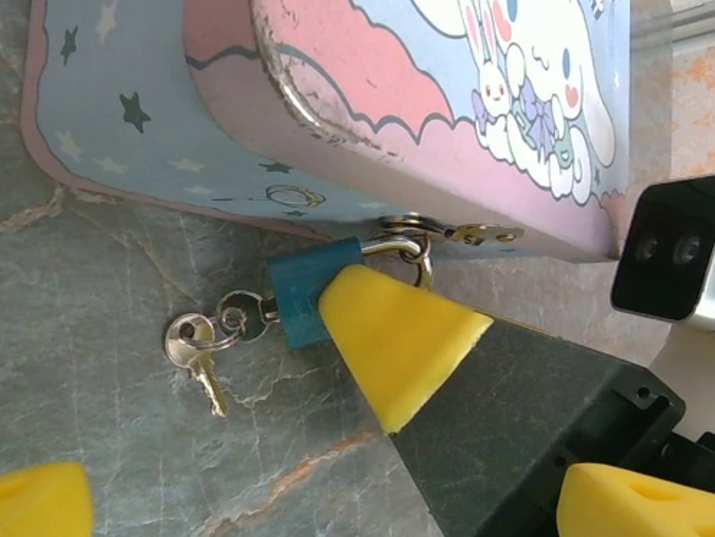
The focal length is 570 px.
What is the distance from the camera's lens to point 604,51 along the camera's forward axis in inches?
6.92

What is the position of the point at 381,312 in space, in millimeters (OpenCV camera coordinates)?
(5, 10, 135)

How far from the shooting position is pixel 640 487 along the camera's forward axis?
0.273ft

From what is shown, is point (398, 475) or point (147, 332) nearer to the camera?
point (147, 332)

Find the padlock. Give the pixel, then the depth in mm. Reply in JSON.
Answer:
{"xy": [300, 293], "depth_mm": 150}

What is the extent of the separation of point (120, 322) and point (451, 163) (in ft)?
0.272

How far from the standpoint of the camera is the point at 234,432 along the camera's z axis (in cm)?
15.4

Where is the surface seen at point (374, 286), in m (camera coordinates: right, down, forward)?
(0.004, 0.004, 0.140)

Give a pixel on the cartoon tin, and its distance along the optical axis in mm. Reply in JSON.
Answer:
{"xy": [440, 62], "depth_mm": 98}

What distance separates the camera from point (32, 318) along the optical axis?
0.113 meters

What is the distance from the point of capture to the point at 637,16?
0.559m

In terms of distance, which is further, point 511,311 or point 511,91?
point 511,311

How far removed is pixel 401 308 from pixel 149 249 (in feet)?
0.206

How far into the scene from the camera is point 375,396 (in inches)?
5.02

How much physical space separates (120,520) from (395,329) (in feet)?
0.255

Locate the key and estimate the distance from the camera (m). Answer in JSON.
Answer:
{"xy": [206, 383], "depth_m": 0.148}

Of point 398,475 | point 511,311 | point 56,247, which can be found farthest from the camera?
point 511,311

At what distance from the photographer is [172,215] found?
5.56 inches

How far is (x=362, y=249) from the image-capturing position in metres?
0.150
